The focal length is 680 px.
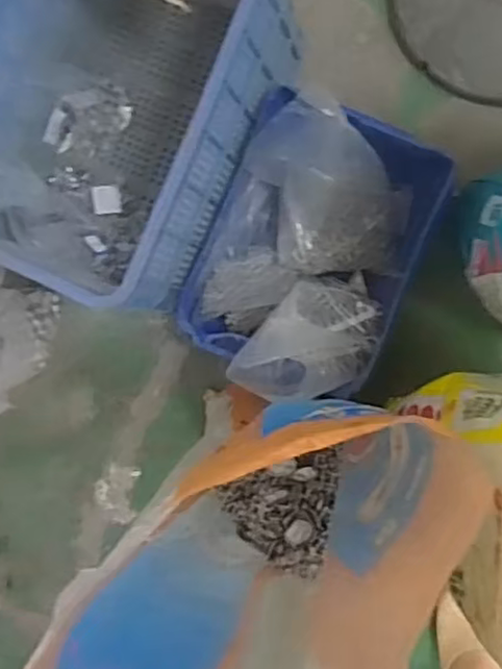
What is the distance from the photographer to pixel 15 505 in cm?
117.8

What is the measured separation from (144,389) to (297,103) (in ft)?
1.741

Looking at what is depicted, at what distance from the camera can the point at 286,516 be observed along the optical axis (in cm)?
102.1

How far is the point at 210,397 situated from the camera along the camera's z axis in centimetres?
112.5

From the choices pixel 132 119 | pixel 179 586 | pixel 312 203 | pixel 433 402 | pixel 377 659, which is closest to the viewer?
pixel 377 659

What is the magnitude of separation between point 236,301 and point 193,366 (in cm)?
14.7

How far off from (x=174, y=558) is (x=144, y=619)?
0.520ft

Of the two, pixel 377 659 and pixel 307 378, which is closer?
pixel 377 659

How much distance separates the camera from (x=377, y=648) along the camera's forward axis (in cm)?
46.3

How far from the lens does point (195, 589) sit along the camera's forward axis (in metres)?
0.808

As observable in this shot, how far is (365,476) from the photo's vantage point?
0.775 m

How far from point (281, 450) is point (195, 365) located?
2.254 ft

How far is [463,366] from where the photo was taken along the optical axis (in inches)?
43.27

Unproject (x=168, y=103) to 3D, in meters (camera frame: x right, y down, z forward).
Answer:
(-0.135, -0.388, 1.166)

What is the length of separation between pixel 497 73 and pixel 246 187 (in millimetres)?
435

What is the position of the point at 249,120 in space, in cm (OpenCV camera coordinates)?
(0.0, -31.4, 100.2)

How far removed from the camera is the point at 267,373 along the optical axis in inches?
36.77

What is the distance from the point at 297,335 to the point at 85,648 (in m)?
0.487

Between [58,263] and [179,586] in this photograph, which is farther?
[58,263]

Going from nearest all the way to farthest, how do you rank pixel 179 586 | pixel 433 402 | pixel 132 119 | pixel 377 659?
pixel 377 659, pixel 179 586, pixel 433 402, pixel 132 119

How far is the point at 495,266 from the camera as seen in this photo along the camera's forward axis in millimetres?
857

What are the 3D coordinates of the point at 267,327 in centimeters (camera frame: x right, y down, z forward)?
(2.5, -1.0, 96.5)
